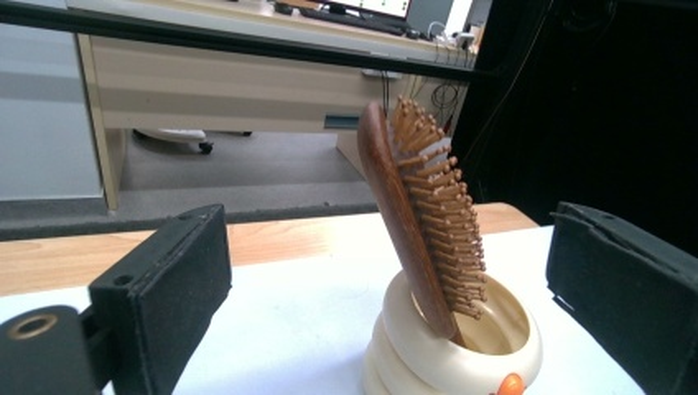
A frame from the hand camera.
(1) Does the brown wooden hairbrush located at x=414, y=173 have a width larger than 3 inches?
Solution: no
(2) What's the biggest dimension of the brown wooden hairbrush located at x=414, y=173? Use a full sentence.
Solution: Tip to tip, the brown wooden hairbrush located at x=414, y=173 measures about 4.0 inches.
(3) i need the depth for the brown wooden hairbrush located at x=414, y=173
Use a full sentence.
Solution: The camera depth at the brown wooden hairbrush located at x=414, y=173 is 5.9 inches.
